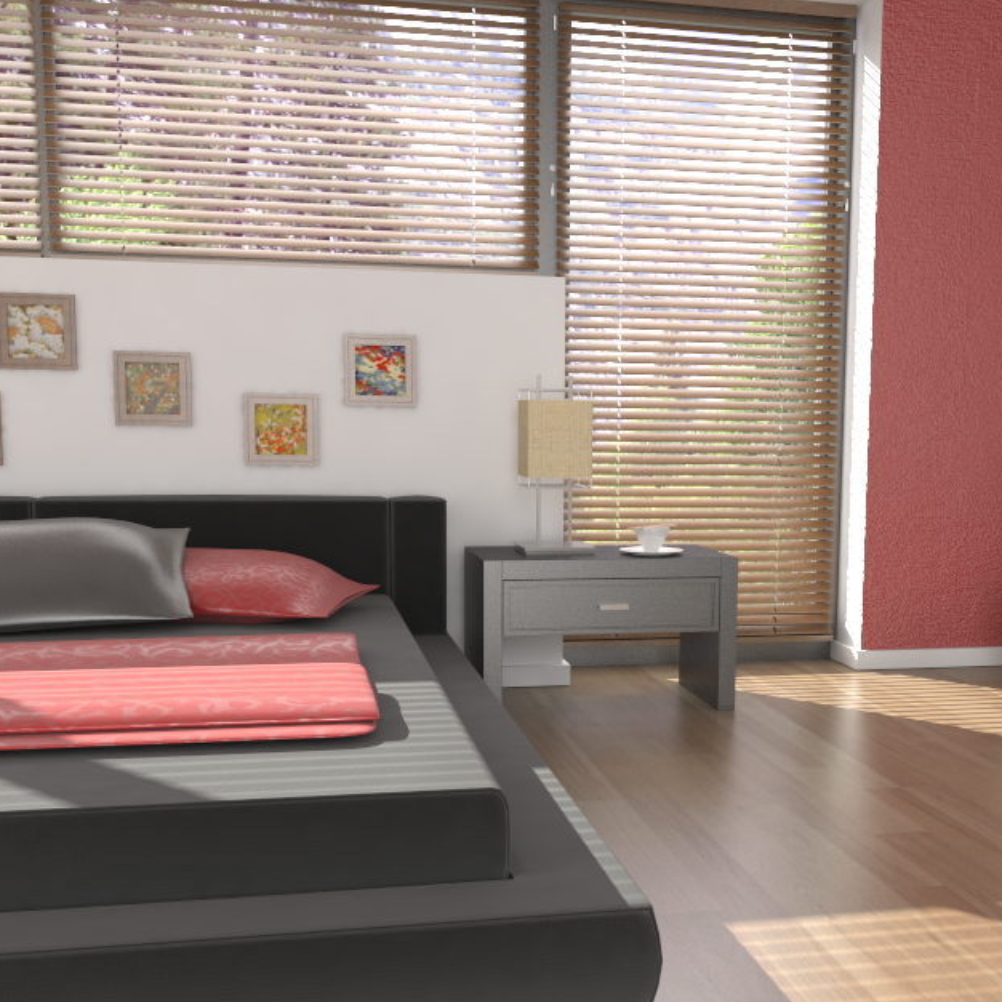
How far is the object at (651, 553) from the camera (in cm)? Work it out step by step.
Edges: (619, 551), (683, 551)
Real span ≈ 17.9 cm
Span in pixels = 683 − 619 = 64 px
Focal length ≈ 1420 px
Depth = focal length × real span / span in pixels = 1420 × 17.9 / 64 = 397.2 cm
